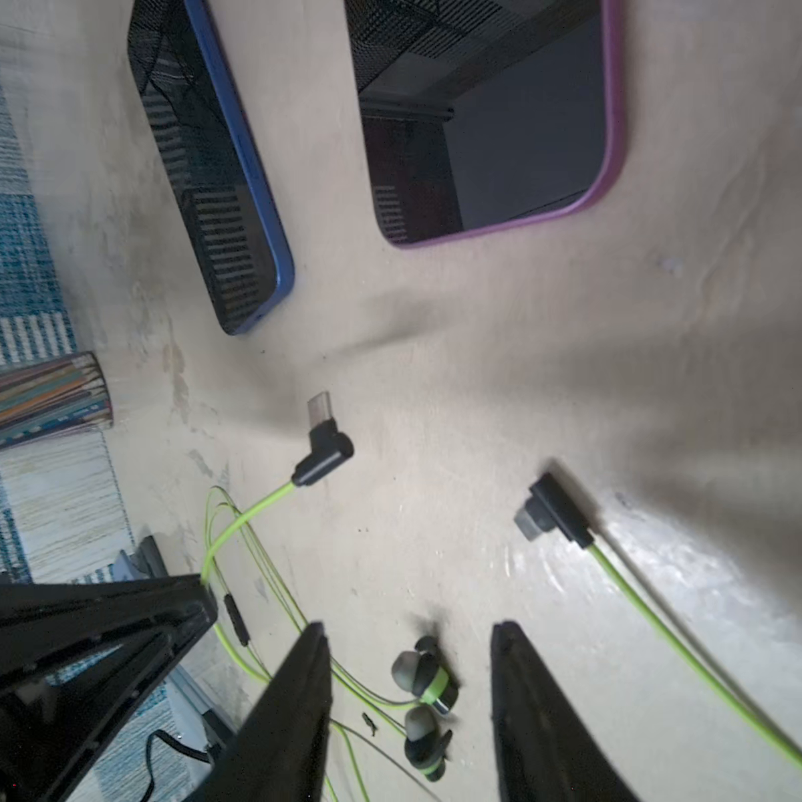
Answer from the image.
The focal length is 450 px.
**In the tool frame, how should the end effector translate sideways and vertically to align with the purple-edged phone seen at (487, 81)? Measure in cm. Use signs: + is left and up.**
(-1.8, 10.3)

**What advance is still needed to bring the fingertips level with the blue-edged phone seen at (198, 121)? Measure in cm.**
16.8

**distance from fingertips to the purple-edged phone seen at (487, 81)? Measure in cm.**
12.4

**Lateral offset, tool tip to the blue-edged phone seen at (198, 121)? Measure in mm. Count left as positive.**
97

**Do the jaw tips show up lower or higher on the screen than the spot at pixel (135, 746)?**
higher

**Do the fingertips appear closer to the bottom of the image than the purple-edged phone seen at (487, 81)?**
yes

